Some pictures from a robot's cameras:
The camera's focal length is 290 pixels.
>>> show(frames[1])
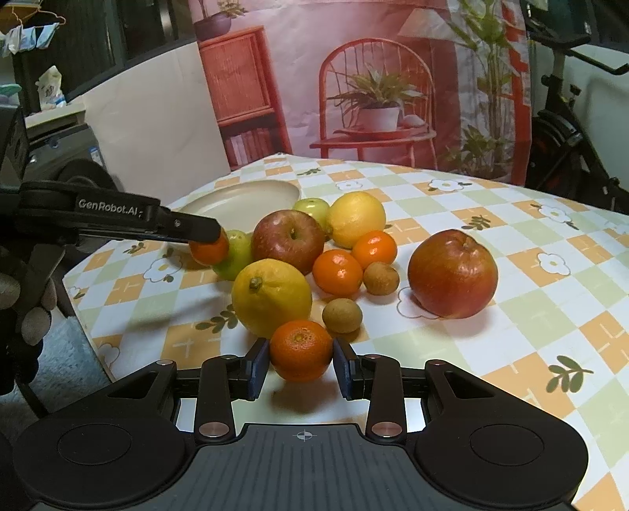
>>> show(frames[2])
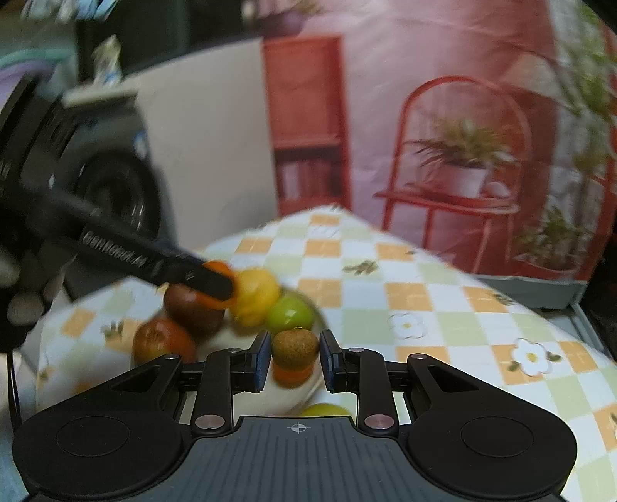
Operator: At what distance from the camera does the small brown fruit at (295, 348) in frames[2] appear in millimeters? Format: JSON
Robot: {"answer_mm": 136}
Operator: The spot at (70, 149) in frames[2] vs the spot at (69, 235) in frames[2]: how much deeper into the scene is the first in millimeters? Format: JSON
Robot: {"answer_mm": 571}
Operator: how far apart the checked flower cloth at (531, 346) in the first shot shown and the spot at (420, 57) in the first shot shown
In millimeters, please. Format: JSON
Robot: {"answer_mm": 990}
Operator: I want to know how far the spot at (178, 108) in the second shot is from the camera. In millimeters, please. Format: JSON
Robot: {"answer_mm": 974}
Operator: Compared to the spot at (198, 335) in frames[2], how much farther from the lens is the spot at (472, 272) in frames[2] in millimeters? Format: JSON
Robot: {"answer_mm": 517}
